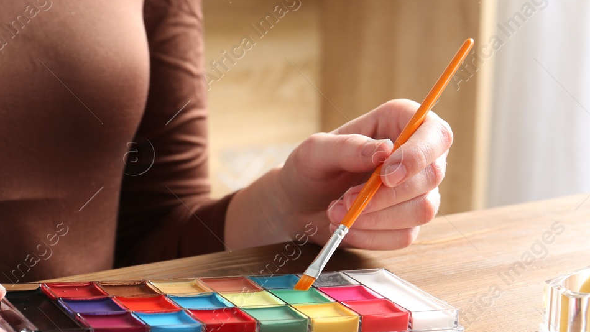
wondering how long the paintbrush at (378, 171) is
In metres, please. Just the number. 0.160
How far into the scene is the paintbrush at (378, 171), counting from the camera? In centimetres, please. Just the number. 75.7
